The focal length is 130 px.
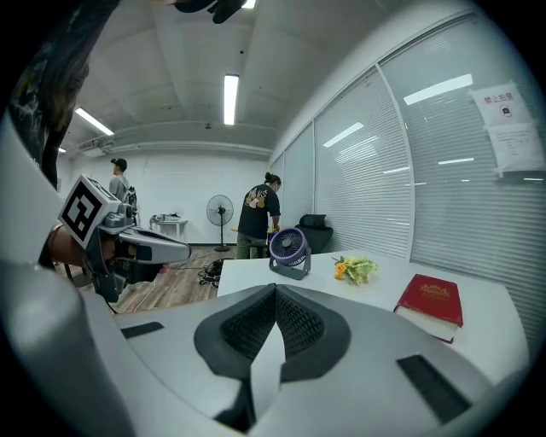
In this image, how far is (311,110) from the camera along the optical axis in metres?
1.579

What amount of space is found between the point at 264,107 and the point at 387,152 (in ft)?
10.564

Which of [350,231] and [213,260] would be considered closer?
[350,231]

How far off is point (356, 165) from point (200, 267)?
278.6 centimetres

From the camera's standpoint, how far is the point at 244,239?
1535 millimetres

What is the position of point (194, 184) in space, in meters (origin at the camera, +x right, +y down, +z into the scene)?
(-2.313, -1.086, 3.296)

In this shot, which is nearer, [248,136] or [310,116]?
[310,116]

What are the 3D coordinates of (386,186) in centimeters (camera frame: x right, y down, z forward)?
(79.9, -26.0, 74.6)

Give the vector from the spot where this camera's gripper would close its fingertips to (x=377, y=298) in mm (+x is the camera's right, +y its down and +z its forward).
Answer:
(332, 188, 204)

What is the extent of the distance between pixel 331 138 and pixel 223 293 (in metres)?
1.702

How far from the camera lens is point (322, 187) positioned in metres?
1.472

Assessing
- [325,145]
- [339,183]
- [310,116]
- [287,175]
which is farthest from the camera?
[287,175]

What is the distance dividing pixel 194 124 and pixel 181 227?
303.6 cm

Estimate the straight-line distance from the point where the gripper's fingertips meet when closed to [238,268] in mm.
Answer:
506

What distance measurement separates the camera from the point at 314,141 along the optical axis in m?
1.569

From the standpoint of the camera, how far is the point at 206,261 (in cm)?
246.3

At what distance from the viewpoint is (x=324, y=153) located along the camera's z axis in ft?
4.600

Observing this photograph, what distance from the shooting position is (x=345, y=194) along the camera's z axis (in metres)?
1.124

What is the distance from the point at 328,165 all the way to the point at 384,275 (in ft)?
4.189

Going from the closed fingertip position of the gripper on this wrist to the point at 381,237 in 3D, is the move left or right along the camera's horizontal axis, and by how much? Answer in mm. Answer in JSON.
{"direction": "right", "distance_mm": 779}

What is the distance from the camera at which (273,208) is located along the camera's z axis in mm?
1441

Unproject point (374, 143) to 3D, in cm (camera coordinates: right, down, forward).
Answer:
(79.9, -63.1, 78.7)

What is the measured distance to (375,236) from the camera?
0.826m

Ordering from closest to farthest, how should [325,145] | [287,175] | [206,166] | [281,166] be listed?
[325,145] < [287,175] < [281,166] < [206,166]

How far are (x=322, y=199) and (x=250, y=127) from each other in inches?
127.75

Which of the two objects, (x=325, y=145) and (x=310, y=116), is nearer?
(x=325, y=145)

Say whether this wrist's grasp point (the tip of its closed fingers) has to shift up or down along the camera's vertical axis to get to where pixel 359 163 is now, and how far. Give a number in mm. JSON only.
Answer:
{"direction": "up", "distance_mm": 570}
